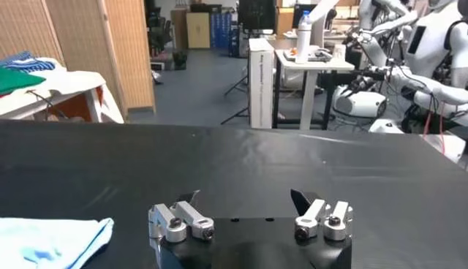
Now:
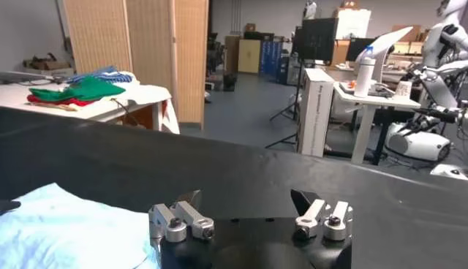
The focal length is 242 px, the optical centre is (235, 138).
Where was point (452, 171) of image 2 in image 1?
[386, 124]
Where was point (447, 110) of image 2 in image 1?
[377, 69]
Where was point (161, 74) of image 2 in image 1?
[98, 58]
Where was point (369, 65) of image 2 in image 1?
[305, 31]
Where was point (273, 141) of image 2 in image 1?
[227, 116]
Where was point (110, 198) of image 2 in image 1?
[11, 206]
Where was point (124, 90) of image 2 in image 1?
[44, 79]
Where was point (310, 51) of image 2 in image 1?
[253, 21]
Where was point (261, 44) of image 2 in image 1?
[209, 16]
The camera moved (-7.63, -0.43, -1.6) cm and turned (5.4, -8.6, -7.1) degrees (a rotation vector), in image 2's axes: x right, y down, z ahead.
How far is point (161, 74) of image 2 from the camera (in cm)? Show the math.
Match in image 1: (98, 58)
Lens distortion: small
Corrected for the turn = (98, 58) rotated by (-5.4, 8.6, 7.1) degrees = (154, 74)
Shift in x = 154 - 161 = -7 px, too small to triangulate
Estimated depth: about 228.3 cm
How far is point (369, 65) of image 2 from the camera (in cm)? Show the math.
Match in image 1: (305, 31)
Lens distortion: small
Corrected for the turn = (305, 31) rotated by (-5.4, 8.6, 7.1) degrees = (355, 64)
Shift in x = 355 - 369 = -14 px
Pixels from centre = 355 - 235 = 120 px
Depth = (focal length * move right - pixels from centre * move ahead) / shift = (242 * (-7.63) - 120 * (-1.6)) / (-14) = (-1846.46 - (-192)) / (-14) = -1654.46 / (-14) = 118.2 cm
